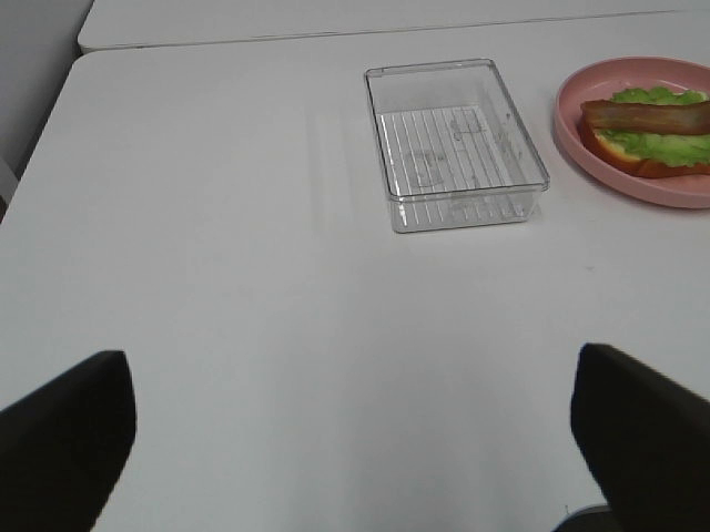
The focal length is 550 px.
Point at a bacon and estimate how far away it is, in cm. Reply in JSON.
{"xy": [689, 119], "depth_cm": 49.9}
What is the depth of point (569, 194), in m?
0.506
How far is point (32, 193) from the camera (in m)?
0.519
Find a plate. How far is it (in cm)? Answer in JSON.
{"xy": [605, 78], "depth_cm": 59.5}
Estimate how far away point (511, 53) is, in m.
0.660
